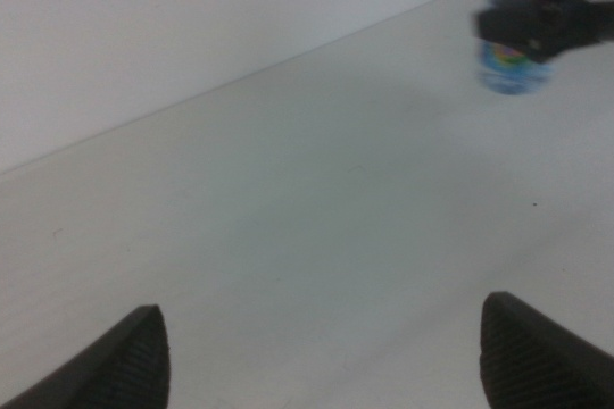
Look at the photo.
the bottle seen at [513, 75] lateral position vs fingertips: right 0.166 m
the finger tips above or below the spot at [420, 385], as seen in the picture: above
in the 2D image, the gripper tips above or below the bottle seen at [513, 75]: below
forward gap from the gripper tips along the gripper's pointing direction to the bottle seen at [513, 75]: 0.348 m
